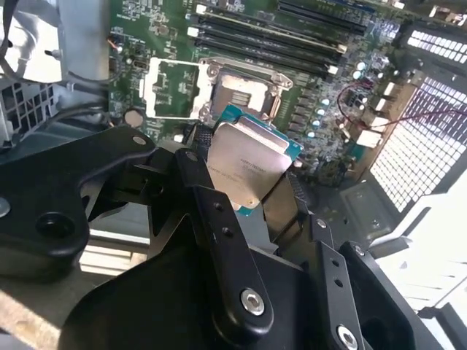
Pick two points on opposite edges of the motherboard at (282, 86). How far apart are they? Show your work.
True span ~ 29.8 cm
Edge pixels: (110, 86), (385, 86)
Span in pixels = 385 - 110 = 275 px
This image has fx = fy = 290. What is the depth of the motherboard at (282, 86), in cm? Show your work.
Depth = focal length * true span / span in pixels = 290 * 29.8 / 275 = 31.4 cm
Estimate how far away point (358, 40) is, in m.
0.29
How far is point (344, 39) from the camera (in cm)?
28.7
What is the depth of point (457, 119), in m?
0.23
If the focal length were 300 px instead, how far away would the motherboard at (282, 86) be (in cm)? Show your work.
Depth = focal length * true span / span in pixels = 300 * 29.8 / 275 = 32.5 cm
